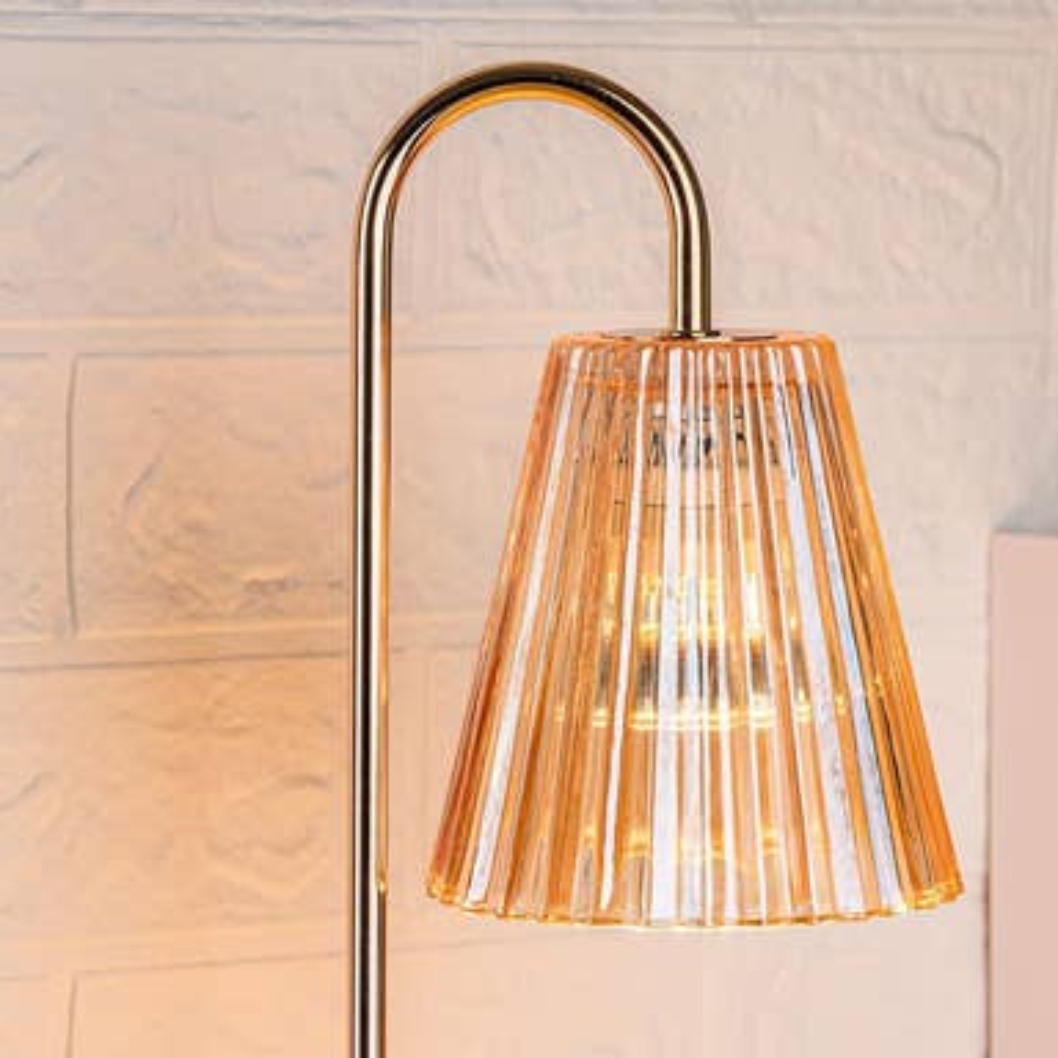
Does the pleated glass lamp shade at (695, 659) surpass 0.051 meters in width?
yes
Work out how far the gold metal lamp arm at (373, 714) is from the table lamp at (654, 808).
roughly 0.08 meters
